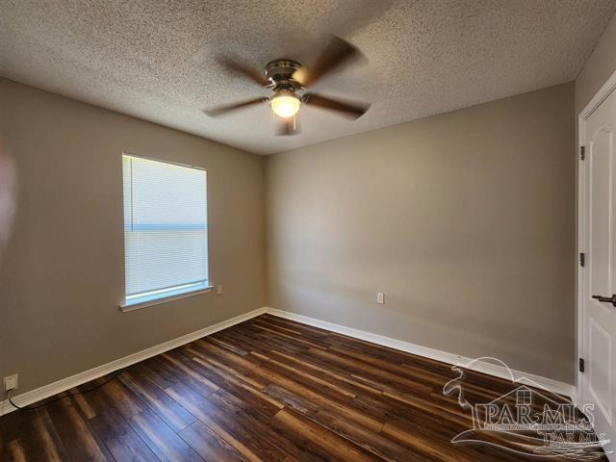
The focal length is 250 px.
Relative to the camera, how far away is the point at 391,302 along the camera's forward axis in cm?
281

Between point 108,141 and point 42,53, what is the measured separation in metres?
0.83

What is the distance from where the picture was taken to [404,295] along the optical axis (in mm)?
2721

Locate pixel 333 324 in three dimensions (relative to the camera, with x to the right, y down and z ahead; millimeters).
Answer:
(327, 1204, 3254)

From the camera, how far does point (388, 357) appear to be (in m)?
2.56

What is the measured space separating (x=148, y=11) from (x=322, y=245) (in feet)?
8.65

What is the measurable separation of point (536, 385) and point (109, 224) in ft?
12.9

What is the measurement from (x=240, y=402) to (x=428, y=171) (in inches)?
104

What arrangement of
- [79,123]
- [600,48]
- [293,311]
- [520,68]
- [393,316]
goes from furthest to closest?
[293,311] > [393,316] > [79,123] > [520,68] > [600,48]

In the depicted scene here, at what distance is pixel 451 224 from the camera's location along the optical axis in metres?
2.43

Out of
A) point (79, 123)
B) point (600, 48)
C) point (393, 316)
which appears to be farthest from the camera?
point (393, 316)

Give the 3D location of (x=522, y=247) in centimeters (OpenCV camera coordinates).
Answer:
(179, 14, 212)

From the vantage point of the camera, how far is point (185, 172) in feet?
9.86

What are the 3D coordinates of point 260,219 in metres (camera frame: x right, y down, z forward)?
(-0.74, -0.17, 3.93)

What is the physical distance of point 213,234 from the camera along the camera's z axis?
328 cm

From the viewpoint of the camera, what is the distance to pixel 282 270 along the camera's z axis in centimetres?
380

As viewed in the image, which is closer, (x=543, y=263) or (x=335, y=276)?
(x=543, y=263)

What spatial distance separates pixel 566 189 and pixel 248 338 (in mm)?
3306

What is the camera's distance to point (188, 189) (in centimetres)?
303

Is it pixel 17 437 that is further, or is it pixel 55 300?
pixel 55 300

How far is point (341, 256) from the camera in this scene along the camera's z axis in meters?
3.18

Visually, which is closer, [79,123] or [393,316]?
[79,123]

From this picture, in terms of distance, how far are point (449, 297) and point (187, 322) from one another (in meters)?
2.87
